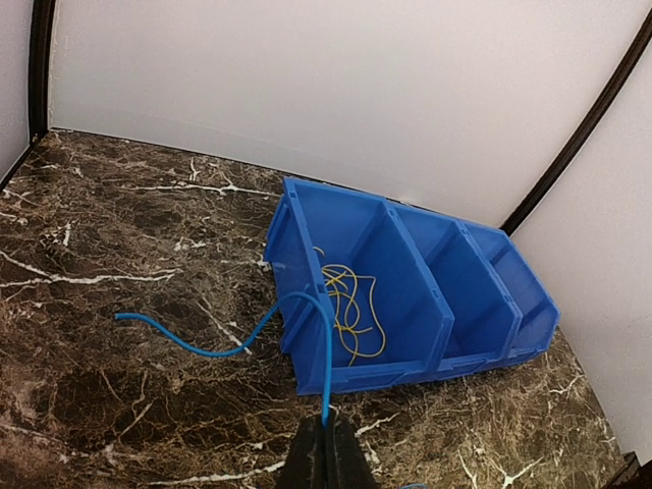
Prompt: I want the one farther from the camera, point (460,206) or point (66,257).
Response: point (460,206)

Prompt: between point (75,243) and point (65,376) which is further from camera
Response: point (75,243)

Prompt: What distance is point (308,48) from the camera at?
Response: 0.527 m

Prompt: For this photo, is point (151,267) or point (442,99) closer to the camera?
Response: point (151,267)

